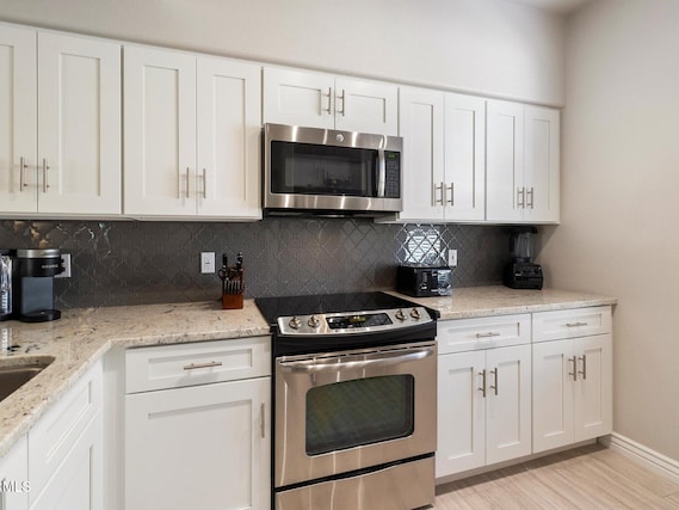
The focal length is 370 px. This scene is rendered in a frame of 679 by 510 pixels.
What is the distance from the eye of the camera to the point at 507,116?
244 cm

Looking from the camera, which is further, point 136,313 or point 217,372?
point 136,313

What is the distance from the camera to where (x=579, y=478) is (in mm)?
2078

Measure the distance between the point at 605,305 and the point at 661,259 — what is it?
39cm

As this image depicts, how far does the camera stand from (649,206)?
2.14 meters

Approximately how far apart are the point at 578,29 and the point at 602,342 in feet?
6.81

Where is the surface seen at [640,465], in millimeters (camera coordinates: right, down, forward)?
(1738, 1216, 2188)

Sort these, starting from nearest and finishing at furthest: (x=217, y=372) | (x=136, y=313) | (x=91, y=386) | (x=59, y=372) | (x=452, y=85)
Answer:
(x=59, y=372) < (x=91, y=386) < (x=217, y=372) < (x=136, y=313) < (x=452, y=85)

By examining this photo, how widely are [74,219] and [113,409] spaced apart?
102cm

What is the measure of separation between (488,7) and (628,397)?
2551 mm

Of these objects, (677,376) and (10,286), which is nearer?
(10,286)

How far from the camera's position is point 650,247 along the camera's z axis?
2142mm

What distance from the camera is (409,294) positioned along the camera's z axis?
2.31m

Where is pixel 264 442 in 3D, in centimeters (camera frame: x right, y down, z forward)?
(-32, 79, 154)

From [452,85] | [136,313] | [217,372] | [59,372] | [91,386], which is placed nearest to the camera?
[59,372]

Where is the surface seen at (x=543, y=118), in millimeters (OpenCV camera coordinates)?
(1397, -935, 2570)

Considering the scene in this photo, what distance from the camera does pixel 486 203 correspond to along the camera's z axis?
7.87 feet

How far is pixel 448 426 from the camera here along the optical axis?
74.6 inches

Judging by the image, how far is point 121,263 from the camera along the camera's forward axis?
1.94m

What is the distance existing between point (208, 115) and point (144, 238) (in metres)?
0.76

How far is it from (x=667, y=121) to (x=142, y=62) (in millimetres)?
2723

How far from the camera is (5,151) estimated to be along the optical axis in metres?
1.47

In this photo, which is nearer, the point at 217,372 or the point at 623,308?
the point at 217,372
